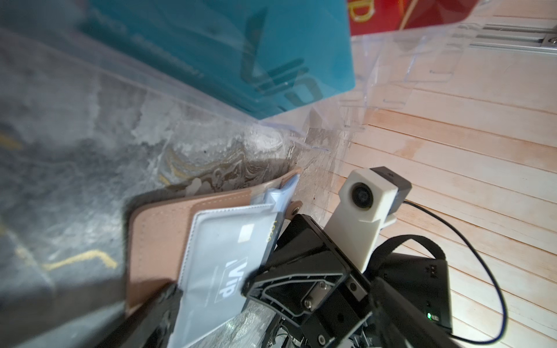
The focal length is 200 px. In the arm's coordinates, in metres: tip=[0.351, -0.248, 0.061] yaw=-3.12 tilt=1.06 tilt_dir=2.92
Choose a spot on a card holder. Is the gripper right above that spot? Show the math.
Card holder: at (159, 235)
Where the gripper would land: (218, 253)
Offset right in the picture ~ -0.018 m
Offset up in the picture ~ 0.034 m
Picture right, in the arm's axes = (cos(yaw), sin(yaw)) = (cos(-3.12), sin(-3.12)) = (-1.000, -0.022)
Picture up, in the arm's axes = (-sin(yaw), cos(yaw)) = (0.022, -1.000)
Move = offset right * picture right + offset up * picture up = -0.018 * (-1.000, -0.022) + 0.034 * (0.022, -1.000) = (0.019, -0.034) m
Goal = tip + move = (0.351, -0.248) + (0.019, -0.034) = (0.370, -0.282) m
Distance to move = sqrt(0.019**2 + (-0.034)**2) = 0.039 m
Lined up (within 0.02 m)? 0.039 >= 0.02, so no
